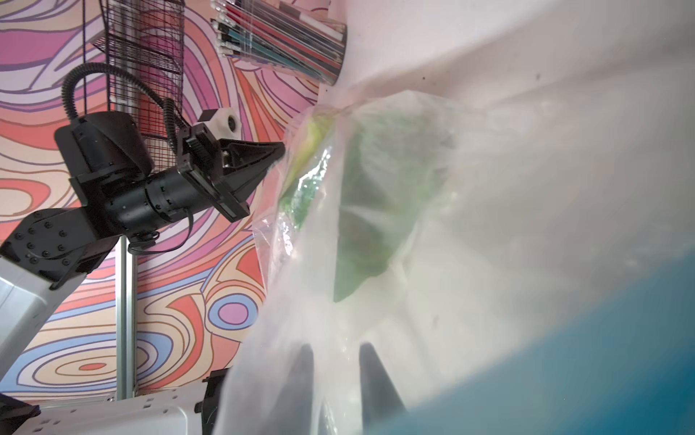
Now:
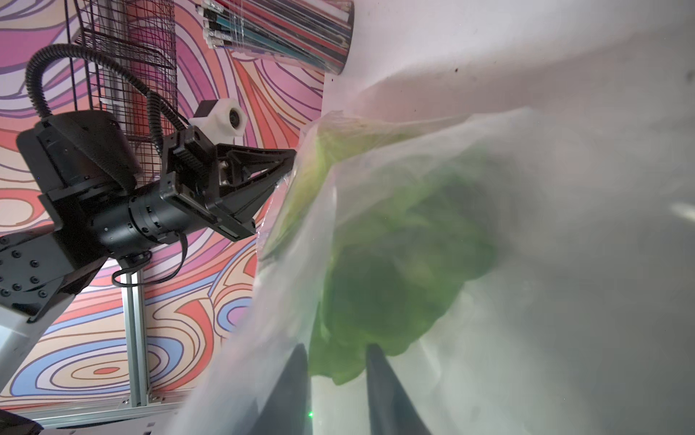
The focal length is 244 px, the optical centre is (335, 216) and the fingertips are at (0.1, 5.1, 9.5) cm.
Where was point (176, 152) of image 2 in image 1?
[189, 141]
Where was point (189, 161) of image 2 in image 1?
[197, 150]
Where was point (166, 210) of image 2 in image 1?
[178, 189]
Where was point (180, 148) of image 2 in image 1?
[192, 138]
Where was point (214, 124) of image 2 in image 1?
[216, 126]
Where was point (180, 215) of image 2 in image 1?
[190, 193]
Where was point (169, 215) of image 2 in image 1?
[180, 193]
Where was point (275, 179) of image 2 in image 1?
[267, 164]
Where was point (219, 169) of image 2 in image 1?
[222, 157]
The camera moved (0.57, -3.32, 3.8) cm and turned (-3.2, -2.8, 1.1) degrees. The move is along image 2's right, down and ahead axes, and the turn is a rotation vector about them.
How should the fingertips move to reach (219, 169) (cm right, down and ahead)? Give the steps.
Match in image 1: (222, 157)
Lens distortion: small
Without the rotation = (222, 157) rotated by (3.2, 2.8, -1.1) degrees = (233, 146)
Parallax in y = 146 - 169 = -23 px
Pixels from centre = 146 - 216 = -70 px
Depth = (focal length · move down - pixels from centre · move ahead) / parallax = (244 · (-3.32) - (-70) · 3.8) / (-23) = (-810.08 - (-266)) / (-23) = -544.08 / (-23) = 23.7 cm
Right of the camera ≈ -11.3 cm
Down from the camera ≈ -4.3 cm
Offset = (right, down, depth) - fingertips = (-11.3, -4.3, 23.7) - (0.1, 5.1, 9.5) = (-11.4, -9.4, 14.2) cm
Between the fingers? no
